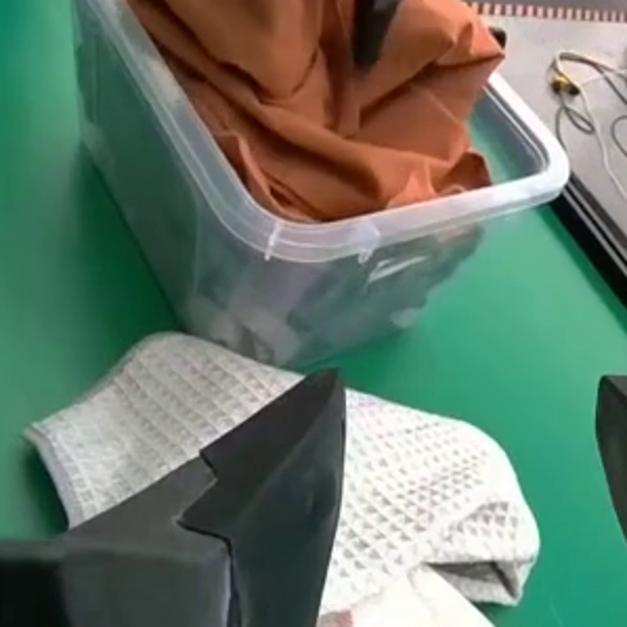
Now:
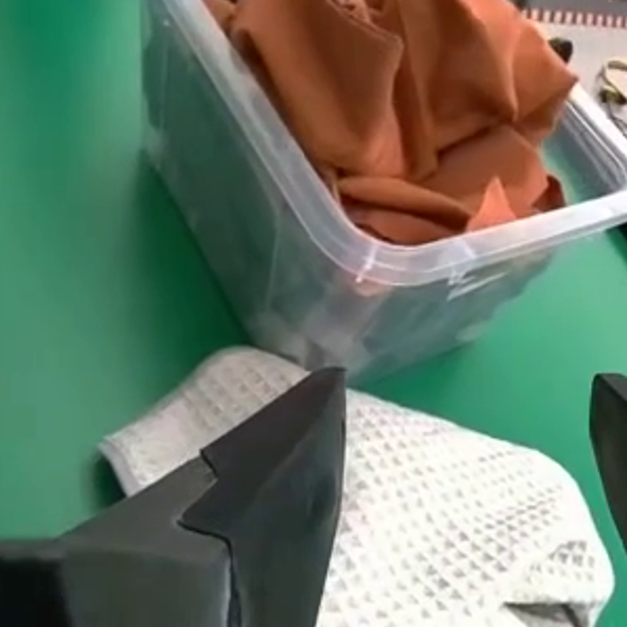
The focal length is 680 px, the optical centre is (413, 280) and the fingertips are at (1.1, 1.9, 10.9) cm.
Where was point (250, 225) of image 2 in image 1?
[178, 213]
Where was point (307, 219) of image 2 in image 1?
[213, 197]
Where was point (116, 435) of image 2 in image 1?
[44, 421]
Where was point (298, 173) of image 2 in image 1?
[203, 149]
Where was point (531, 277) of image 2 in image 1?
[460, 259]
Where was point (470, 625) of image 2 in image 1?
[389, 583]
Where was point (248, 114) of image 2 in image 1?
[157, 94]
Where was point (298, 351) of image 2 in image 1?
[228, 335]
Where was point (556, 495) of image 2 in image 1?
[480, 461]
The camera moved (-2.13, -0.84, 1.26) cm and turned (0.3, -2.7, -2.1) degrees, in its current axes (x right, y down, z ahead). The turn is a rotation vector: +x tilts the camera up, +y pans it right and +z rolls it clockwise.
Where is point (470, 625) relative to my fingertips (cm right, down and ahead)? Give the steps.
In image 1: (389, 583)
Lens distortion: small
Without the rotation = (389, 583) rotated by (-0.3, 2.7, 2.1) degrees = (410, 586)
Parallax in x = 410 - 470 = -60 px
Pixels from centre = 410 - 413 = -3 px
Depth = (focal length * move right - pixels from centre * move ahead) / parallax = (680 * (-2.13) - (-3) * 1.26) / (-60) = (-1448.4 - (-3.78)) / (-60) = -1444.62 / (-60) = 24.1 cm
Right of the camera = (x - centre x) * depth / focal length = (470 - 413) * 24.1 / 680 = 2.0 cm
Down from the camera = (y - centre y) * depth / focal length = (625 - 280) * 24.1 / 680 = 12.2 cm
Offset = (right, down, depth) - fingertips = (2.0, 12.2, 24.1) - (1.1, 1.9, 10.9) = (0.9, 10.3, 13.2) cm
Would closing now pinch that exact spot? no
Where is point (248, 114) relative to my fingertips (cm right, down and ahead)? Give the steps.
In image 1: (157, 94)
Lens distortion: small
Without the rotation = (157, 94) rotated by (-0.3, 2.7, 2.1) degrees = (200, 92)
Parallax in x = 200 - 248 = -48 px
Pixels from centre = 200 - 413 = -213 px
Depth = (focal length * move right - pixels from centre * move ahead) / parallax = (680 * (-2.13) - (-213) * 1.26) / (-48) = (-1448.4 - (-268.38)) / (-48) = -1180.02 / (-48) = 24.6 cm
Right of the camera = (x - centre x) * depth / focal length = (248 - 413) * 24.6 / 680 = -6.0 cm
Down from the camera = (y - centre y) * depth / focal length = (114 - 280) * 24.6 / 680 = -6.0 cm
Offset = (right, down, depth) - fingertips = (-6.0, -6.0, 24.6) - (1.1, 1.9, 10.9) = (-7.1, -7.9, 13.7) cm
Would closing now pinch that exact spot? no
